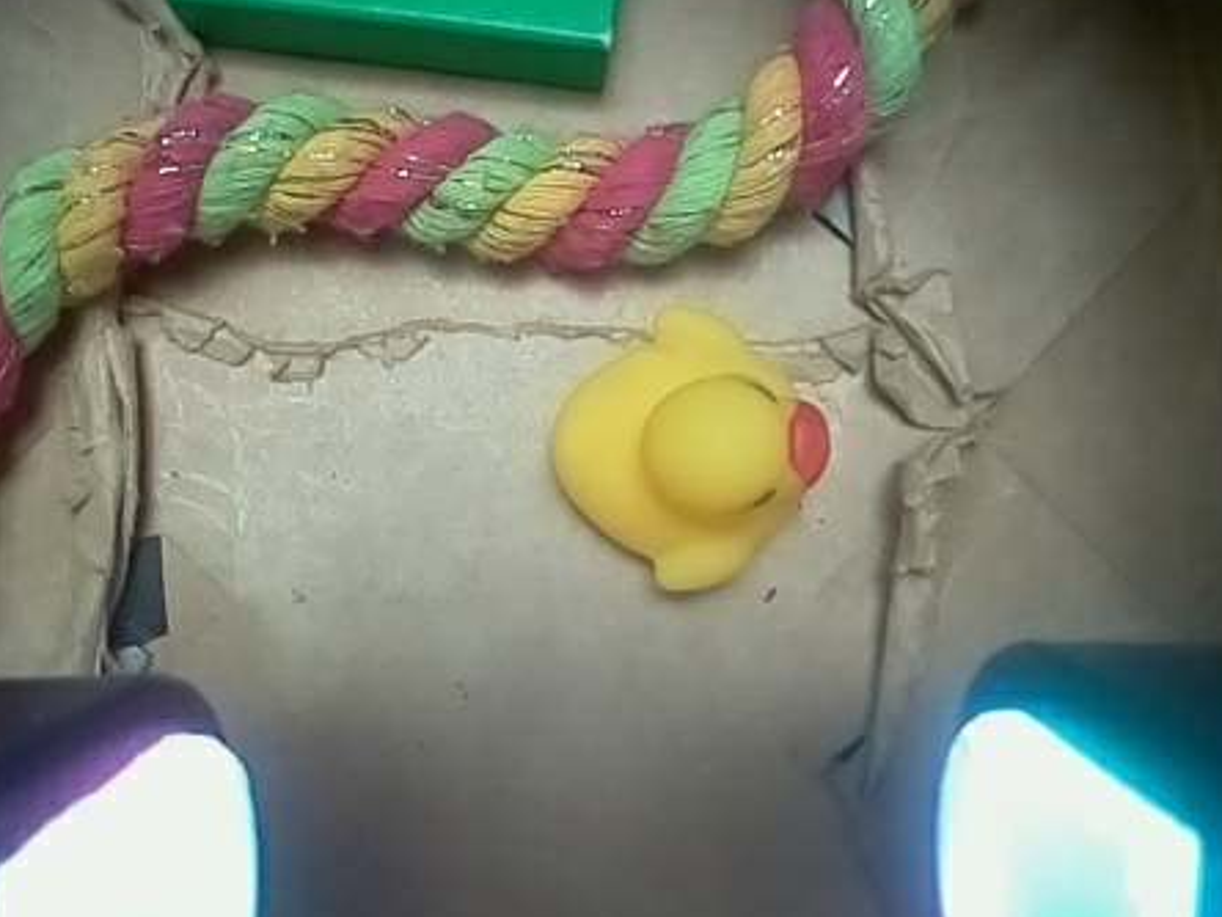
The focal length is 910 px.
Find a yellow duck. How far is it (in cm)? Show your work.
Position in the image: (689, 452)
Edge pixels: (603, 369), (773, 530)
Span in pixels = sqrt((773 - 603)^2 + (530 - 369)^2) = 234 px
Actual span ≈ 3.0 cm
Distance = focal length * actual span / span in pixels = 910 * 3.0 / 234 = 11.7 cm
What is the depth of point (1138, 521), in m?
0.127
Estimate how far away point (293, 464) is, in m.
0.127
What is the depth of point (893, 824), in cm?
12.2
